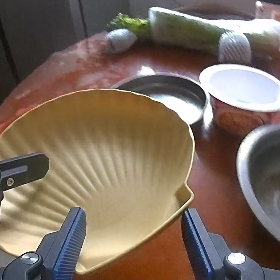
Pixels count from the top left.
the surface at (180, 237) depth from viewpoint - 0.179 metres
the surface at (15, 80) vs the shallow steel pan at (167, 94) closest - The shallow steel pan at (167, 94)
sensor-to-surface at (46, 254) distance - 0.077 metres
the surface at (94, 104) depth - 0.193 metres
